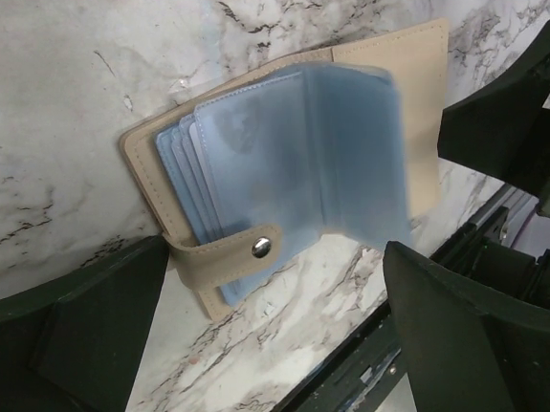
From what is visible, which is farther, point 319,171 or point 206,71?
point 319,171

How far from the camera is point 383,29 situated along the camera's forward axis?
210mm

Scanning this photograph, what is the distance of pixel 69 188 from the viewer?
0.409 ft

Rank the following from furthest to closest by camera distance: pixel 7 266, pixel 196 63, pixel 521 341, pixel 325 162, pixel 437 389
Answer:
pixel 325 162
pixel 196 63
pixel 7 266
pixel 437 389
pixel 521 341

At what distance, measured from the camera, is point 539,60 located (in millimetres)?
207

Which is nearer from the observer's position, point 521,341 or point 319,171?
point 521,341

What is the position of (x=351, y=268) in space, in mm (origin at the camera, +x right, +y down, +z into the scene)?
(56, 45, 271)

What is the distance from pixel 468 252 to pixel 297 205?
332 millimetres

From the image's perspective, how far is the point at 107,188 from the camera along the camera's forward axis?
13.3 centimetres

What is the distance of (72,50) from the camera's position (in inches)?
4.44

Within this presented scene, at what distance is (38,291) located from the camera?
0.09m

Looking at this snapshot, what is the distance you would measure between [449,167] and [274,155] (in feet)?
0.77

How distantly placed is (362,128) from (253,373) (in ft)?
0.53

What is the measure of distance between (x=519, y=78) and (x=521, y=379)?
0.670ft

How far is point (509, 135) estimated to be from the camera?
221mm

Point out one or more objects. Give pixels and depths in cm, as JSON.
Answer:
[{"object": "strap", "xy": [217, 262], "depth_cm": 15.0}]

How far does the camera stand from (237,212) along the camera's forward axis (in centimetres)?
16.1

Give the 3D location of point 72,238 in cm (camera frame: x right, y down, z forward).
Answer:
(-7.0, 1.1, 13.0)
